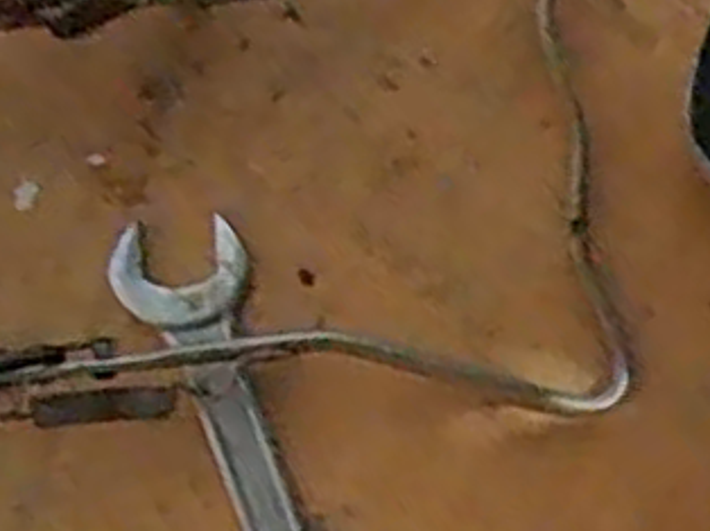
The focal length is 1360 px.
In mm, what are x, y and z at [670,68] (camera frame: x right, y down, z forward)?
(152, -95, 648)

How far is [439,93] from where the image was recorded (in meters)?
0.663

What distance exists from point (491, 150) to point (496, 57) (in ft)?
0.151

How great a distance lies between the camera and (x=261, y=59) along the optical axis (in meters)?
0.649

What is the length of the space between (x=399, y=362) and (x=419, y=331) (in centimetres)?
2.9

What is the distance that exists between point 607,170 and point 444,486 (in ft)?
0.534

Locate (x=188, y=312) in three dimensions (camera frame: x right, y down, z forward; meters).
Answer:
(-0.075, 0.022, 0.623)

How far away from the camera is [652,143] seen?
629 millimetres

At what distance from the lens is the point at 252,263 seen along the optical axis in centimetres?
63.4

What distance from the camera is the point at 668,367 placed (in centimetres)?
61.3

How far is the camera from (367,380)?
60.8 centimetres

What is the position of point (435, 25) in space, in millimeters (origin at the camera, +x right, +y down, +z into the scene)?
(39, -116, 657)

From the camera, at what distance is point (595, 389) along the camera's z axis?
614 mm

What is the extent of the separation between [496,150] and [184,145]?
149 mm

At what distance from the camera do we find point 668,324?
0.616 meters

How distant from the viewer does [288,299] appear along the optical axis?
0.636 m

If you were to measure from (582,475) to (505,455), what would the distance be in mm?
36

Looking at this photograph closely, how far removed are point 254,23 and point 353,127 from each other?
68mm
